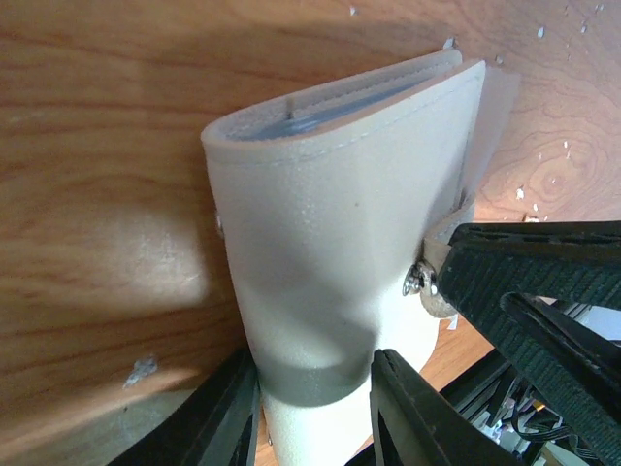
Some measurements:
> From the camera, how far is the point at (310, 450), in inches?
The range from the camera to the point at (310, 450) is 3.8 inches.
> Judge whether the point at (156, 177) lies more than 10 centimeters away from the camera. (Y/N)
N
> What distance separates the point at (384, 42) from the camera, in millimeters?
Along the camera's viewing axis, the point at (384, 42) is 83 millimeters out.
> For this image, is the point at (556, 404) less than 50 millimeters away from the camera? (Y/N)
N
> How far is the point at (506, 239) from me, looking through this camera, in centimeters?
The camera sees the point at (506, 239) at a depth of 8.7 centimeters.
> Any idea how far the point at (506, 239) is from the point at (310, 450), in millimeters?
A string stretched from the point at (506, 239) to the point at (310, 450) would measure 71 millimeters.
